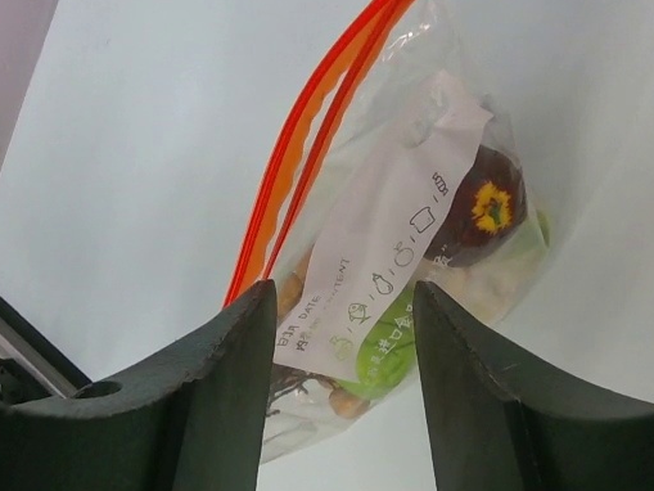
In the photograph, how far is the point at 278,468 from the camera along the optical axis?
1.376 ft

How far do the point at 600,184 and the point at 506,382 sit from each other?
0.324 meters

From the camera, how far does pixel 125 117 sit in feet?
1.887

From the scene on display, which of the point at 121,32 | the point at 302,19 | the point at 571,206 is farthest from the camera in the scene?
the point at 121,32

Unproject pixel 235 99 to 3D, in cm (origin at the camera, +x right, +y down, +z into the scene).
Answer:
(-9.0, -14.4, 50.3)

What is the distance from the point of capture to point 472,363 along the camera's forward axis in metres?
0.085

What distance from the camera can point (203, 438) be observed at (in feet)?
0.252

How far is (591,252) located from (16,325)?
25.00 inches

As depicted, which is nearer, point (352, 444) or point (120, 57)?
point (352, 444)

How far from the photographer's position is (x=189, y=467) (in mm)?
70

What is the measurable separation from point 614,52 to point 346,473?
372mm

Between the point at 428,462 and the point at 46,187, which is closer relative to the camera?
the point at 428,462

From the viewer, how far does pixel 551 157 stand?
36.2 cm

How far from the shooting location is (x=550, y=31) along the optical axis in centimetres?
36.9

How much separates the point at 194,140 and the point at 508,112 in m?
0.305

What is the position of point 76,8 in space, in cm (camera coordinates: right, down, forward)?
(-31.6, -29.9, 65.0)

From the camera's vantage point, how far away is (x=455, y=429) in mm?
94

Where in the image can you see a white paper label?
[377,264]
